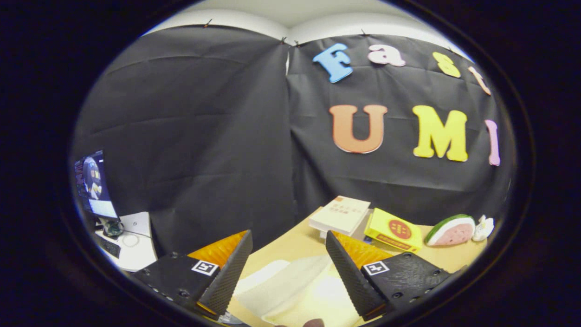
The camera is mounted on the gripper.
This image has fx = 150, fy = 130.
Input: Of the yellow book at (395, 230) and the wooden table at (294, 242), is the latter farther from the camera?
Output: Yes
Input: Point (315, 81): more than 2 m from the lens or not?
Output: No
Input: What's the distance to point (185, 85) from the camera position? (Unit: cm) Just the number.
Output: 50.9
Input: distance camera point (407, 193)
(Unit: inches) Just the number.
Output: 23.4
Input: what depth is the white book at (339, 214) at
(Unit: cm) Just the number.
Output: 51.8
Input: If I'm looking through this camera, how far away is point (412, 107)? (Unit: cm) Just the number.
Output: 52.6
